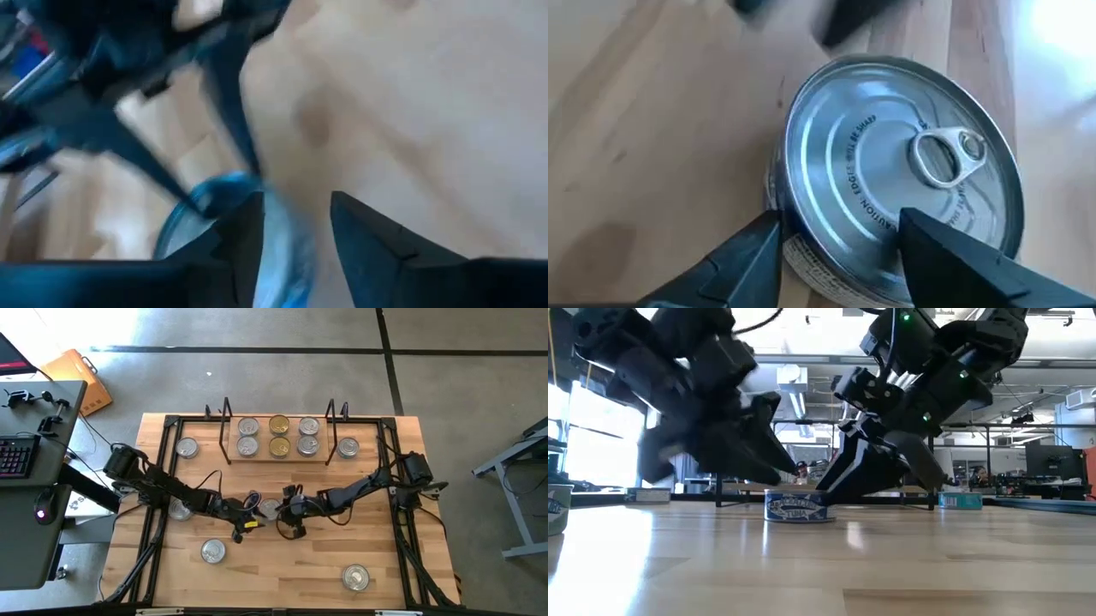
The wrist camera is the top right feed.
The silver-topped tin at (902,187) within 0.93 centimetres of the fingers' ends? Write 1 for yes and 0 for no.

0

